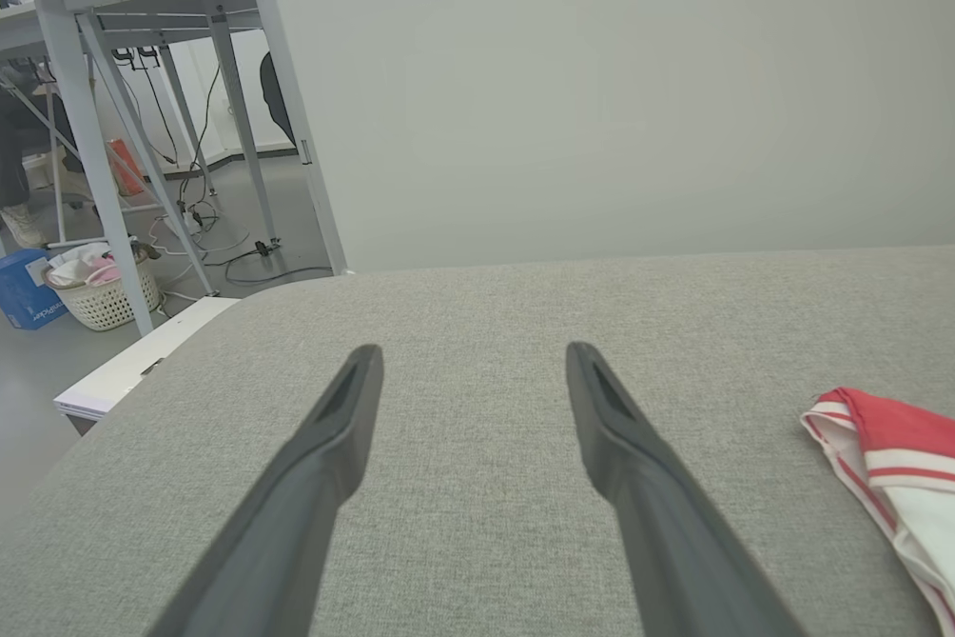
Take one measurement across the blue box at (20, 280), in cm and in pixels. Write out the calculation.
Physical size ≈ 23.1 cm
Edge pixels: (8, 255), (43, 325)
Apparent size = √((43 - 8)² + (325 - 255)²) = 78 px
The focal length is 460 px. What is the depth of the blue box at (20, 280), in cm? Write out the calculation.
Depth = focal length × physical size / apparent size = 460 × 23.1 / 78 = 136.2 cm
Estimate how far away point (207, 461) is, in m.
0.286
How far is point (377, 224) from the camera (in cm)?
74.2
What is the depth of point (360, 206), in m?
0.731
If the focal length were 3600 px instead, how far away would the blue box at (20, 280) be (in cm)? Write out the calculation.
Depth = focal length × physical size / apparent size = 3600 × 23.1 / 78 = 1066.2 cm
